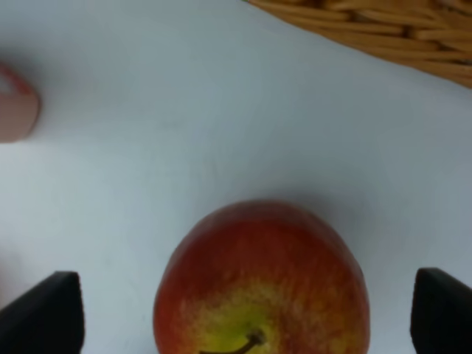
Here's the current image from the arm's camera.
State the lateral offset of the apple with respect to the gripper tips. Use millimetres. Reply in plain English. The horizontal offset in the image from the tool tip to the apple is 7 millimetres right.
